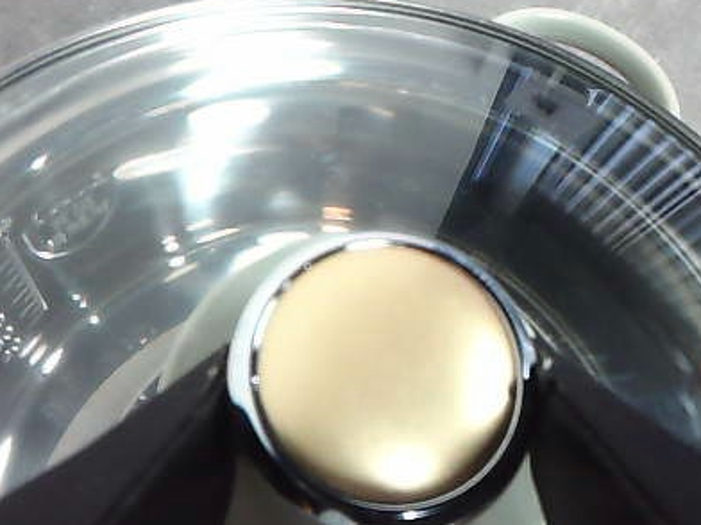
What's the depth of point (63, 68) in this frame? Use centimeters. 20 centimeters, roughly.
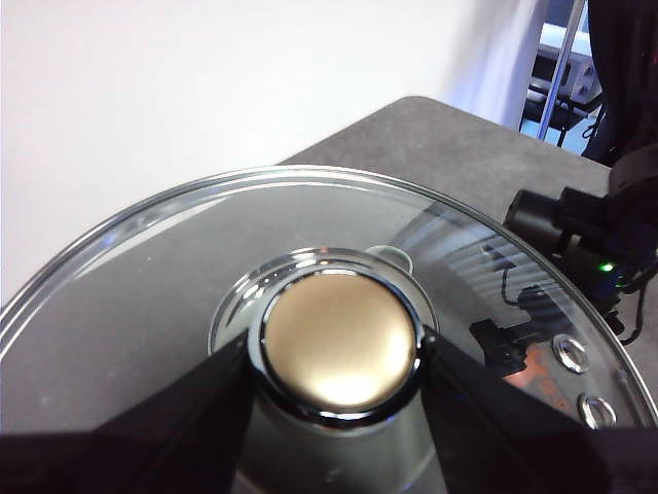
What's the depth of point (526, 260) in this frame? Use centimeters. 19 centimeters, roughly.
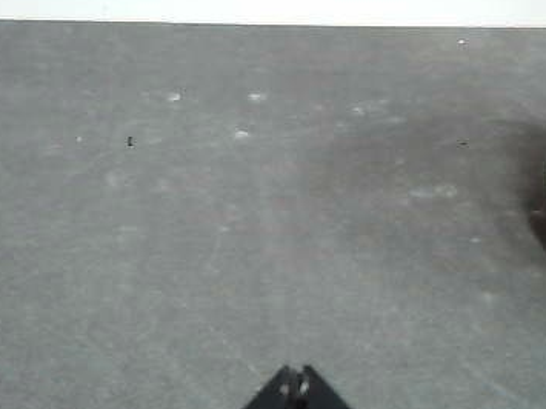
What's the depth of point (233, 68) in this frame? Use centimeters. 61 centimeters, roughly.
